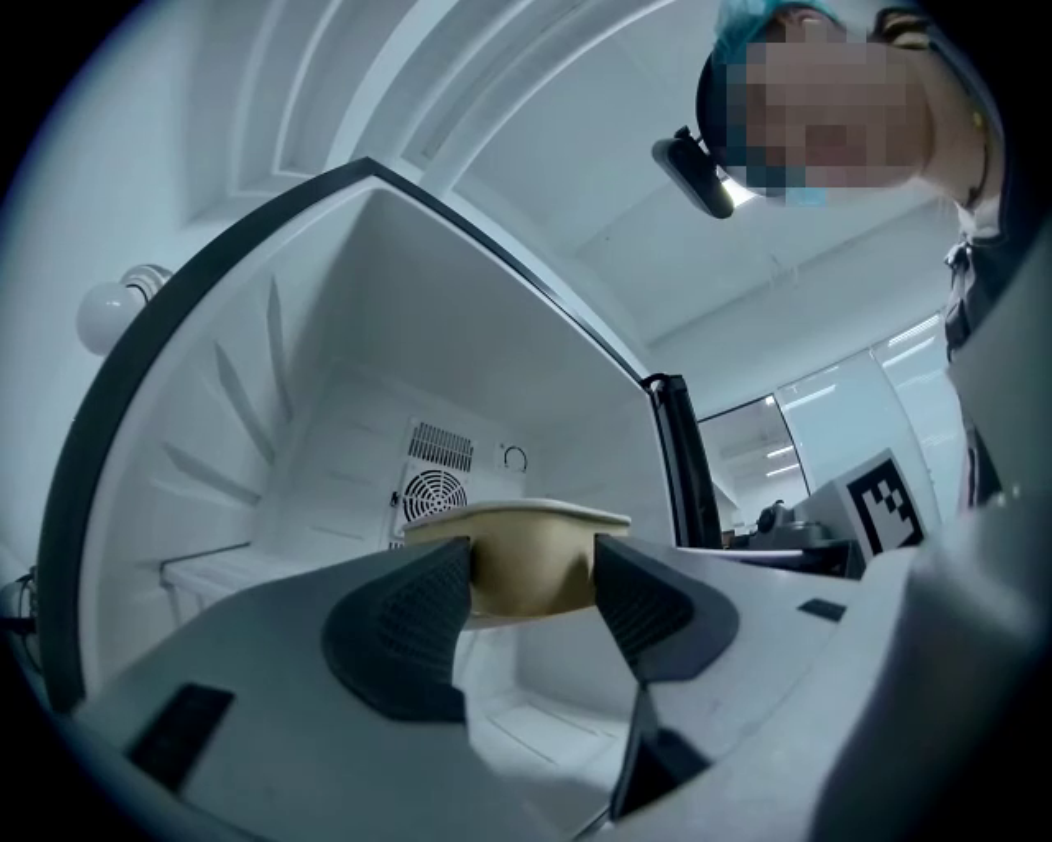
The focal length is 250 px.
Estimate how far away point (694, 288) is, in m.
2.118
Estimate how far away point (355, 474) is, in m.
0.233
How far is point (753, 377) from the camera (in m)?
1.962
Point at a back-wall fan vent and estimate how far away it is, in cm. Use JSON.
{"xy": [433, 443], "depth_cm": 31.2}
